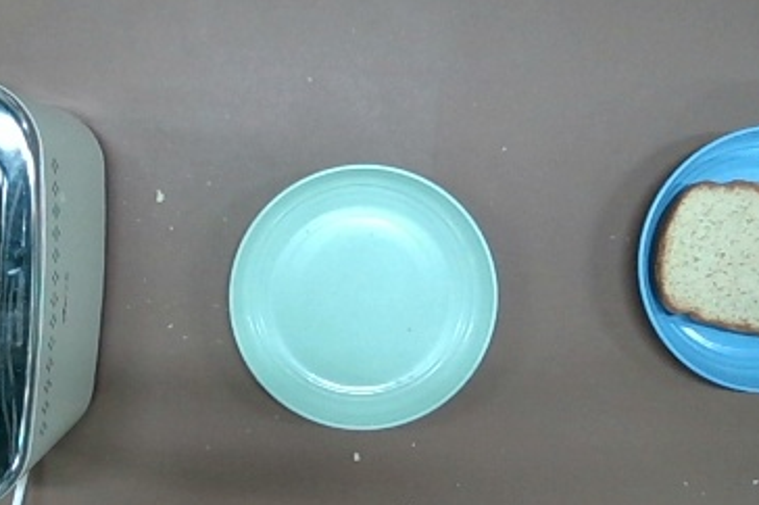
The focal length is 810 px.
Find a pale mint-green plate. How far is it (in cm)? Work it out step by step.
Pixel: (365, 276)
Edge pixels: (230, 297), (497, 297)
Apparent size = 497 - 230 = 267 px
Physical size ≈ 19.8 cm
Depth = focal length · physical size / apparent size = 810 · 19.8 / 267 = 60.1 cm
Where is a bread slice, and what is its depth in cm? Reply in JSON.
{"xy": [753, 255], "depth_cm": 59.0}
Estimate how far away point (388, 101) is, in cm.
61.1
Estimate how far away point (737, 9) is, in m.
0.598
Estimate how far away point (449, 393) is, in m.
0.606
